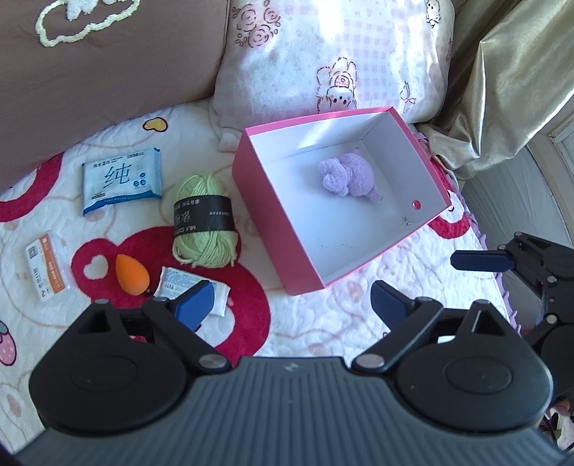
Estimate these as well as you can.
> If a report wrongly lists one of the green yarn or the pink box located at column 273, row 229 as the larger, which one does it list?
the green yarn
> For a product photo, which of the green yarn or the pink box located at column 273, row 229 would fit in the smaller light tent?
the green yarn
